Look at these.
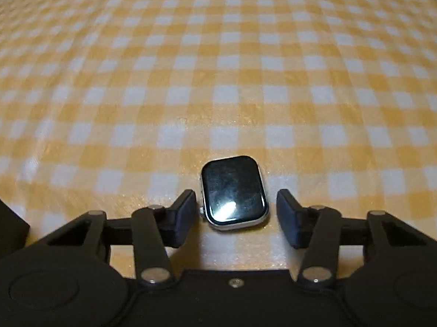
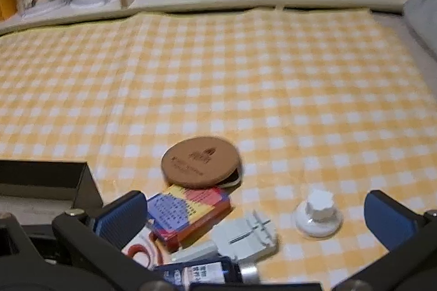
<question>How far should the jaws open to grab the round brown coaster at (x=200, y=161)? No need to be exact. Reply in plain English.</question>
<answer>About 0.10 m.</answer>
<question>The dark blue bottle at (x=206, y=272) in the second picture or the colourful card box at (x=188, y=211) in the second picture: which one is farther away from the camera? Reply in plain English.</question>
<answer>That's the colourful card box.</answer>
